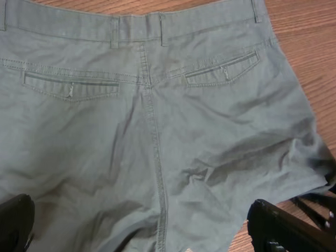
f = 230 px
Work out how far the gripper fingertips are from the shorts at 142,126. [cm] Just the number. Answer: 25.4
